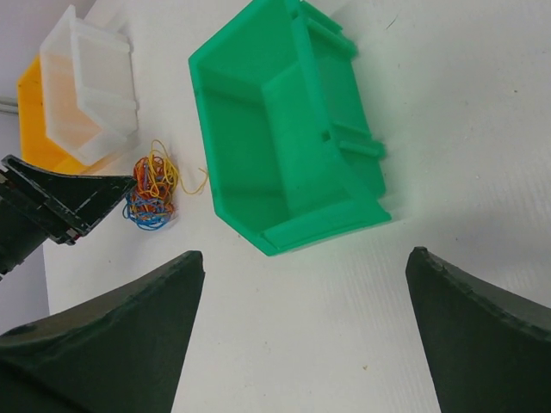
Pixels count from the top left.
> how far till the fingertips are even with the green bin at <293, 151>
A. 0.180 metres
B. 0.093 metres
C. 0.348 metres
A
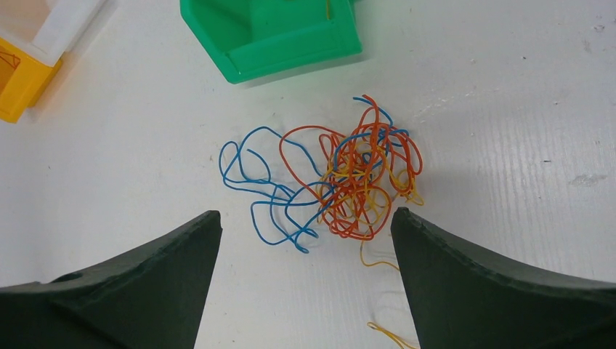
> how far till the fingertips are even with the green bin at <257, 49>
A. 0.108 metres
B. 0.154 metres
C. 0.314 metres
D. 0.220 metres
B
